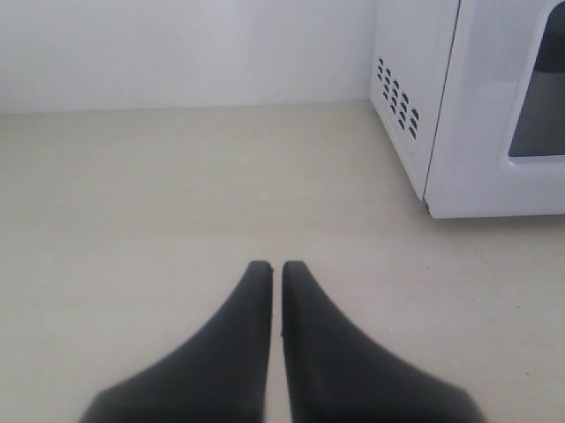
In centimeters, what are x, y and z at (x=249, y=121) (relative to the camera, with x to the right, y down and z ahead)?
(-4.5, -10.2, 62.4)

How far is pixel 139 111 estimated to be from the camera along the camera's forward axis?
668 mm

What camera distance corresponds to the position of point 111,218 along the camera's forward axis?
0.445m

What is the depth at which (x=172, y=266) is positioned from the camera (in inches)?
15.07

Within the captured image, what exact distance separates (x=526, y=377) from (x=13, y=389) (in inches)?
13.16

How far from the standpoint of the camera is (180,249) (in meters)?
0.401

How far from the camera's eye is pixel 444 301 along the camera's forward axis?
33.7cm

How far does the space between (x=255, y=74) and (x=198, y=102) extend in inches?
3.92

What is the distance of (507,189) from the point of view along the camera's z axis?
0.375m

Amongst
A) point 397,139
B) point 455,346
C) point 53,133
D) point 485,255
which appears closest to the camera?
point 455,346

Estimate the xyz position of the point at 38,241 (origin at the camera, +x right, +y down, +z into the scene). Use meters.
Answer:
(-0.231, 0.047, 0.419)

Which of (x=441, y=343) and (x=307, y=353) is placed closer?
(x=307, y=353)

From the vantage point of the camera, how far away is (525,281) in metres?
0.356

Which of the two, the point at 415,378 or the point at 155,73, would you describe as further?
the point at 155,73

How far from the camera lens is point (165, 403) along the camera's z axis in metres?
0.052

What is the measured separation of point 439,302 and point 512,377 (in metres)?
0.071

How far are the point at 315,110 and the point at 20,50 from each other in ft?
1.397

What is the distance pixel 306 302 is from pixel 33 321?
32.4 cm

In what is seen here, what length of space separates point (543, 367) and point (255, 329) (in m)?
0.286

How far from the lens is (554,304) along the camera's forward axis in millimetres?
335

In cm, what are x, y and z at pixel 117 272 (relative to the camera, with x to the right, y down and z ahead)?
(-14.1, 7.0, 37.9)

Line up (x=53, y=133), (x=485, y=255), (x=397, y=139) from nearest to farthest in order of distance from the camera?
(x=485, y=255) < (x=397, y=139) < (x=53, y=133)
